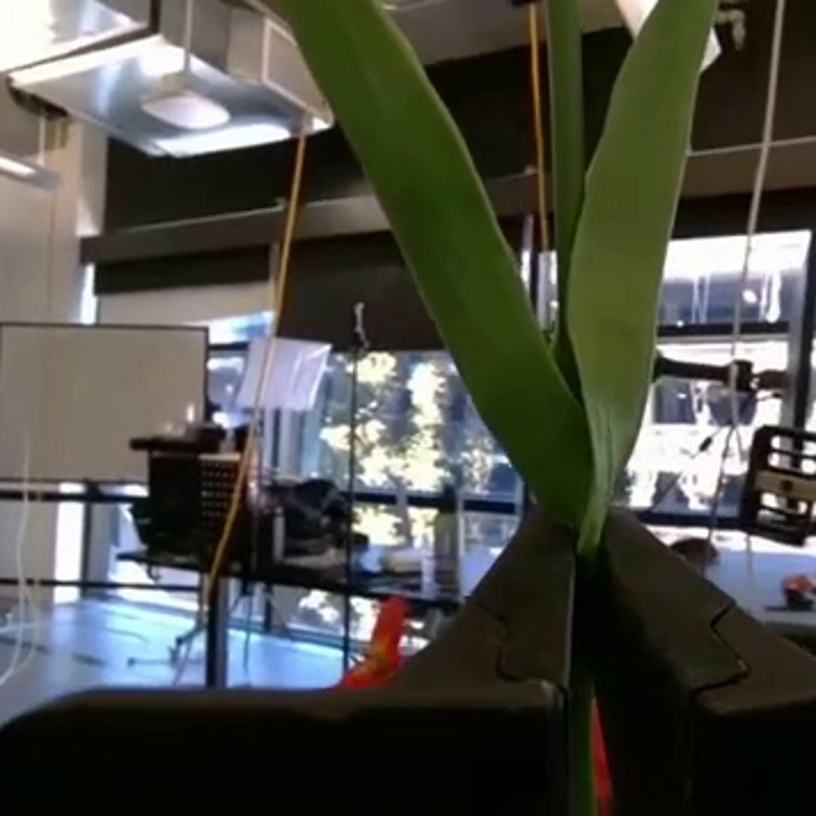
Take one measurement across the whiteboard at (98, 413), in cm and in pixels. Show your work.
Real span: about 81.1 cm
Edges: (97, 483), (101, 327)
Span in the image = sqrt((101 - 97)^2 + (483 - 327)^2) = 156 px
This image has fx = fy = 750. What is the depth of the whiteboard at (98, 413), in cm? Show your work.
Distance = focal length * real span / span in the image = 750 * 81.1 / 156 = 389.9 cm
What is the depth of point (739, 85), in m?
3.27
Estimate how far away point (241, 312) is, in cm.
416.3
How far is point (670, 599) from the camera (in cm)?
7.4
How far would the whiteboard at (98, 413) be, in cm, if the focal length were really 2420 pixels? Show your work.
Distance = focal length * real span / span in the image = 2420 * 81.1 / 156 = 1258.1 cm
